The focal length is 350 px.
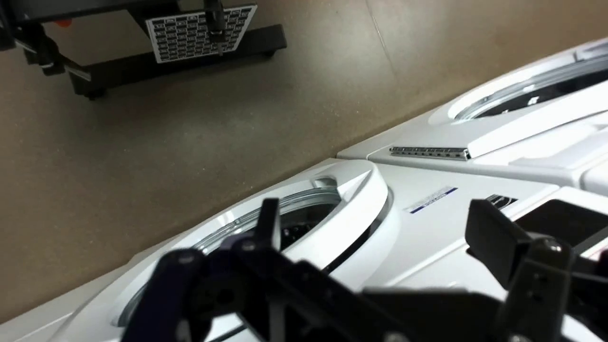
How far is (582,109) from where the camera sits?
53.6 cm

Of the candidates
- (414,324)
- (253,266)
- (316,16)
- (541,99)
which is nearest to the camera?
(414,324)

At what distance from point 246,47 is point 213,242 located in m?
0.664

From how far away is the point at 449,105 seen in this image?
945 millimetres

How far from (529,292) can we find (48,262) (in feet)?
4.229

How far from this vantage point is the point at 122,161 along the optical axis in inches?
42.34

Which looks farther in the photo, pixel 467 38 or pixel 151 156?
pixel 467 38

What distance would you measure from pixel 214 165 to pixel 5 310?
726 mm

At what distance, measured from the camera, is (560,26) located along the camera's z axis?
152.0 cm

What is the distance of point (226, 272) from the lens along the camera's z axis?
0.111m

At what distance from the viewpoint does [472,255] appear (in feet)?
1.111

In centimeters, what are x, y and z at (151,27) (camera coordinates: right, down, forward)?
(-29.0, -27.0, 65.0)

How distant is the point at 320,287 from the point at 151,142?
1123 millimetres

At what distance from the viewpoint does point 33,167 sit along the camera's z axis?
1015 millimetres

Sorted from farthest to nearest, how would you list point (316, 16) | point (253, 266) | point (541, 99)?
point (316, 16)
point (541, 99)
point (253, 266)

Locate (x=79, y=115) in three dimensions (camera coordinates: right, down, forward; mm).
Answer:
(-673, -167, 1032)

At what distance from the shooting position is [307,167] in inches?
49.31

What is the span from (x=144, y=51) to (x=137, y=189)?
1.375ft

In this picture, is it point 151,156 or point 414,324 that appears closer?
point 414,324

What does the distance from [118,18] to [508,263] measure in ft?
3.841

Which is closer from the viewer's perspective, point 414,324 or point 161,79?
point 414,324

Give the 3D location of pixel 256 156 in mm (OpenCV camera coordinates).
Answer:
(-175, -53, 1194)

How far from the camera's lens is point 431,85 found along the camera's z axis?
1.393m
